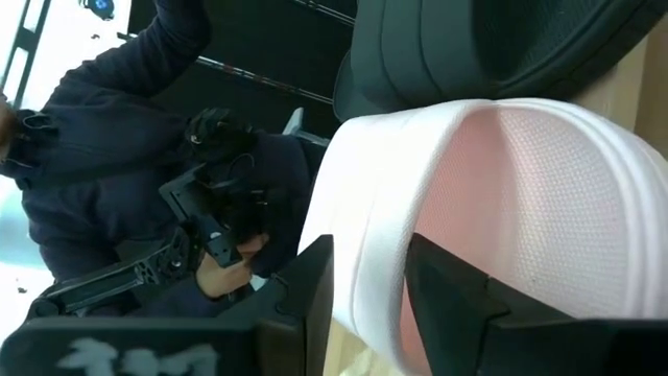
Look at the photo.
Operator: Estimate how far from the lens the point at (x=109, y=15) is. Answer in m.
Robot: 2.426 meters
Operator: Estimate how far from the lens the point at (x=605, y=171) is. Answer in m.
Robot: 0.102 meters
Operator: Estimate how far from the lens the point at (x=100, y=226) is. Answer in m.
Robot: 0.679 meters
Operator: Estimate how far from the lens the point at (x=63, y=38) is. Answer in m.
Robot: 2.226 meters
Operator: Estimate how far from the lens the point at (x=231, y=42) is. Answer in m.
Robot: 1.881 meters
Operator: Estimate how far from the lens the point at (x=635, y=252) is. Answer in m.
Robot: 0.095 meters
